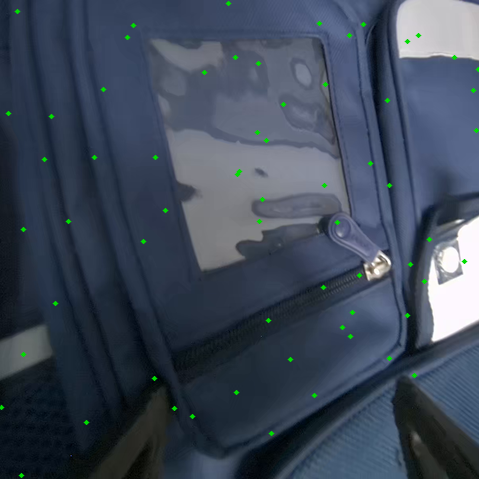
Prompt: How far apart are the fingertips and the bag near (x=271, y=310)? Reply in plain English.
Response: The fingertips are 2.9 cm from the bag near (x=271, y=310).

